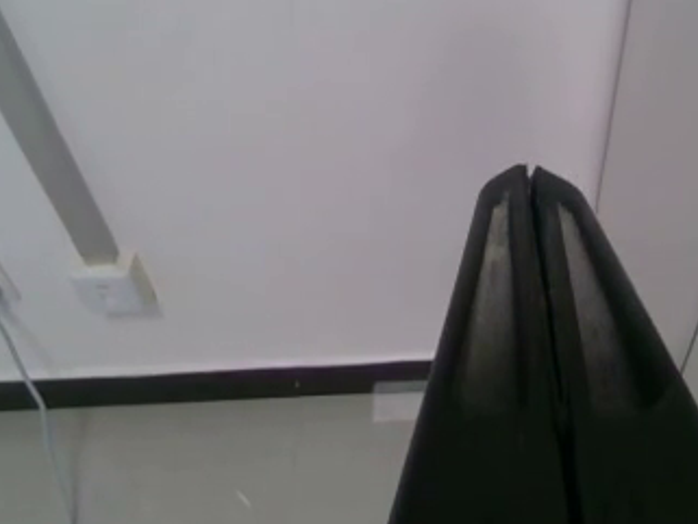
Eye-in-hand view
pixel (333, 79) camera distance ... 647 mm
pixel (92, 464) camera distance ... 1027 mm
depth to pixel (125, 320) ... 939 mm
